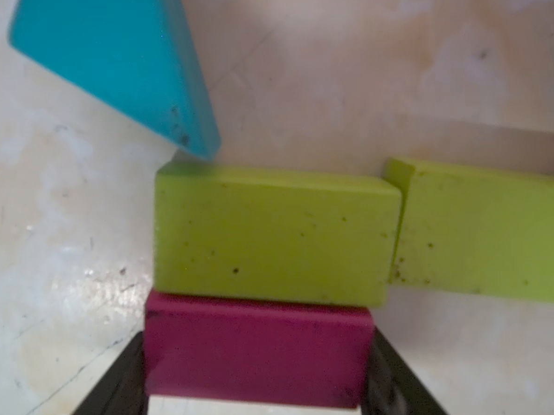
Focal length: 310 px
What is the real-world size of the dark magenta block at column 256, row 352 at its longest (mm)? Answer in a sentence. Based on the photo, the length of the dark magenta block at column 256, row 352 is estimated at 60 mm.
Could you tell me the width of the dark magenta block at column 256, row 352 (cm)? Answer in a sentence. The width of the dark magenta block at column 256, row 352 is 2.8 cm.
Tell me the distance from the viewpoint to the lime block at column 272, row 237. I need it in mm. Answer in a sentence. The z-distance from the camera to the lime block at column 272, row 237 is 78 mm.
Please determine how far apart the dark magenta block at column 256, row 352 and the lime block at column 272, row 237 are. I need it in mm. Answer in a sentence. distance from the dark magenta block at column 256, row 352 to the lime block at column 272, row 237 is roughly 31 mm
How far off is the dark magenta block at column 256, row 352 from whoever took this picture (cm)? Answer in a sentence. The dark magenta block at column 256, row 352 appears at a camera distance of 8.4 cm.
